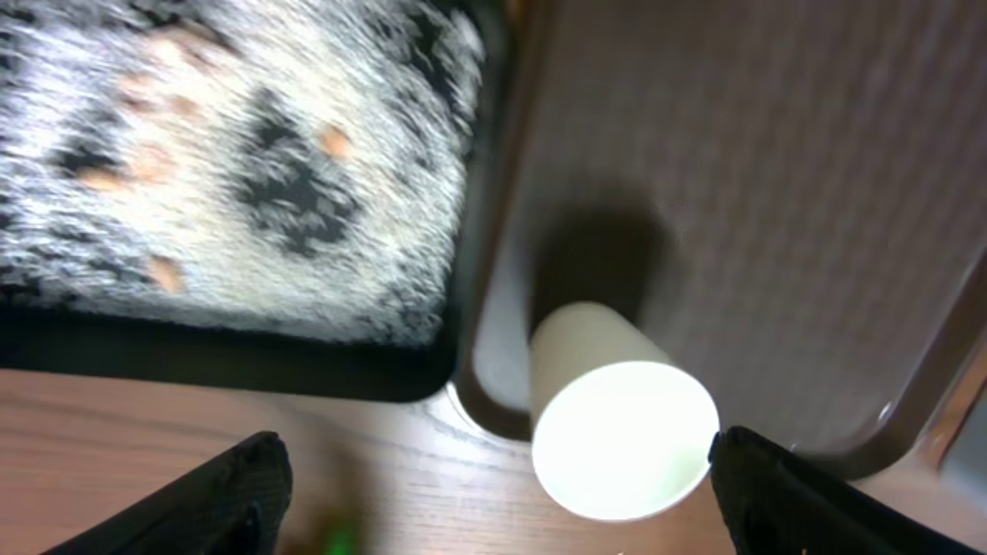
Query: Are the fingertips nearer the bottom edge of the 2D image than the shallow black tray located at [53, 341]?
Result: yes
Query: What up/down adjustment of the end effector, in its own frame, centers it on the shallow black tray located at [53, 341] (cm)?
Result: down by 6.0 cm
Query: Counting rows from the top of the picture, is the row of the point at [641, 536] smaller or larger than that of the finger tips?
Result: larger
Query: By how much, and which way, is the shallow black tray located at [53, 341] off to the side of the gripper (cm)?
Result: left by 21.3 cm
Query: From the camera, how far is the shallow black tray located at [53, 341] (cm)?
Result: 23.9 cm
